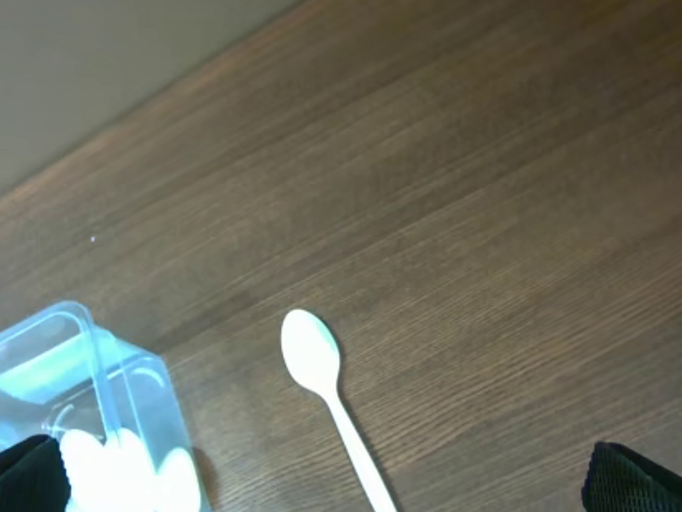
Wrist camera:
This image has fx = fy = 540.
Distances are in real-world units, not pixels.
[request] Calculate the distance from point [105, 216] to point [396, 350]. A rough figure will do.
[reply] 281 mm
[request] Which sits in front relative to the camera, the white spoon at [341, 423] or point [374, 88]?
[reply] the white spoon at [341, 423]
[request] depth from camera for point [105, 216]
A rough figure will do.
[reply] 462 mm
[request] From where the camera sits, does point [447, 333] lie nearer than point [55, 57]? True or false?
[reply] true
